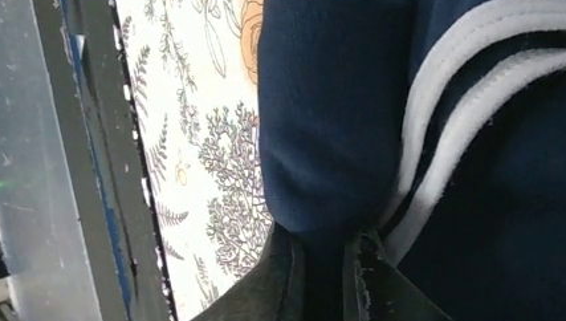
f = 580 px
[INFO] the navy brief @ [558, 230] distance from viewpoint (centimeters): 9.9
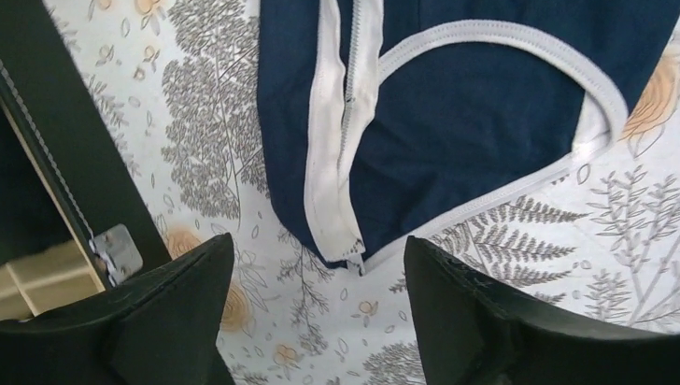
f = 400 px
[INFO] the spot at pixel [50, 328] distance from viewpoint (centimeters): 6.0
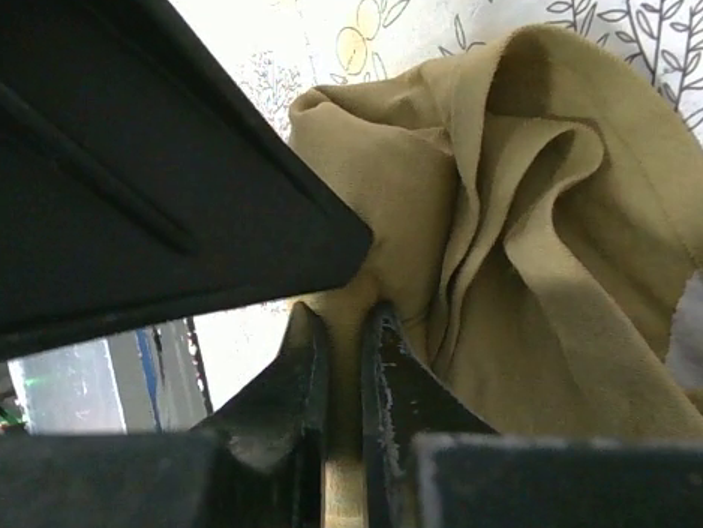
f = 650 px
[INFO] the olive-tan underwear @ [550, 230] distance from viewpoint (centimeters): 11.2
